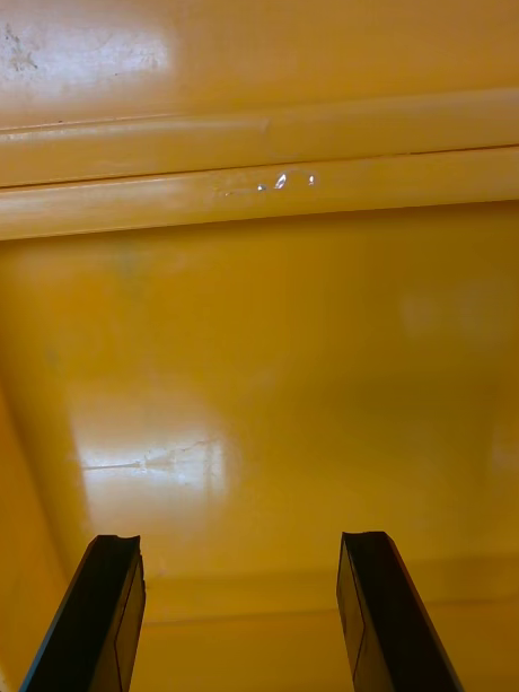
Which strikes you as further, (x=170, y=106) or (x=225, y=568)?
(x=225, y=568)

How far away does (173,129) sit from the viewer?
4.90 inches

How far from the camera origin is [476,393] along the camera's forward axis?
0.237 metres

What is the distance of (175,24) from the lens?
16.8cm

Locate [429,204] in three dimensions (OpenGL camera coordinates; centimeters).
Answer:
(5.2, 4.3, -13.6)

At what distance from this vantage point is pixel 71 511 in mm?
262

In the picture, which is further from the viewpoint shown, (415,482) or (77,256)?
(415,482)

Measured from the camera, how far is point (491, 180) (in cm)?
13.3

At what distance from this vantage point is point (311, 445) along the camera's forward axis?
24.7 centimetres

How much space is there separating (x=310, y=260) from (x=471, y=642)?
0.862 feet

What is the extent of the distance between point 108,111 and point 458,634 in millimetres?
356

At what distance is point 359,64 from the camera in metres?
0.176

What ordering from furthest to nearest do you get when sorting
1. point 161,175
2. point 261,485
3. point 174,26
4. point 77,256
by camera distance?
point 261,485, point 77,256, point 174,26, point 161,175

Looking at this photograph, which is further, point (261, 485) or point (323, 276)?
point (261, 485)

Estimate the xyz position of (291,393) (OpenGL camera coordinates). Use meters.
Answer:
(0.017, -0.025, -0.233)

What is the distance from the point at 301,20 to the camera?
0.555ft

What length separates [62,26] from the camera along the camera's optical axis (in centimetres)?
16.7

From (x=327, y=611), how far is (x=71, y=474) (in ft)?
0.631

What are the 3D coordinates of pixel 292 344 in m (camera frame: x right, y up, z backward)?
(0.016, 0.001, -0.223)

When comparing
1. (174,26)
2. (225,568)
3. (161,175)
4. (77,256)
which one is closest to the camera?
(161,175)

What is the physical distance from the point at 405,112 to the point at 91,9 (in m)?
0.130

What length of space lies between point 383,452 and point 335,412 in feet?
0.127

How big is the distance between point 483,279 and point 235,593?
243 mm
